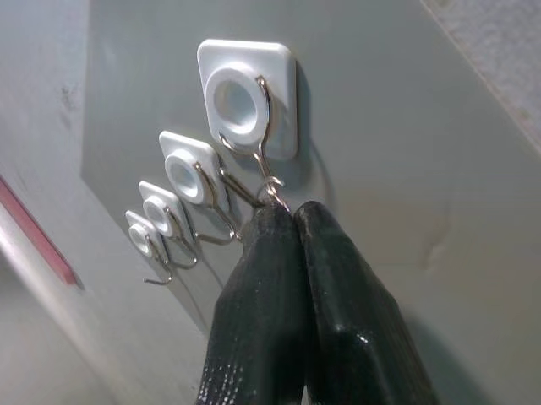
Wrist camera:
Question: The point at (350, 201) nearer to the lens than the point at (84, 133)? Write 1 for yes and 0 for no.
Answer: 1

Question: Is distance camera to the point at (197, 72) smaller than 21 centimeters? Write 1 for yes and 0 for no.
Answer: 1

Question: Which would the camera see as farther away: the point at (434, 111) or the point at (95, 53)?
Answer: The point at (95, 53).

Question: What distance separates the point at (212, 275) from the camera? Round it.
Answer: ~22 centimeters.

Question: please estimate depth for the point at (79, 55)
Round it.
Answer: ~19 centimeters.

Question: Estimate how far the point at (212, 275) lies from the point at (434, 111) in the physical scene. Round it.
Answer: ~17 centimeters.

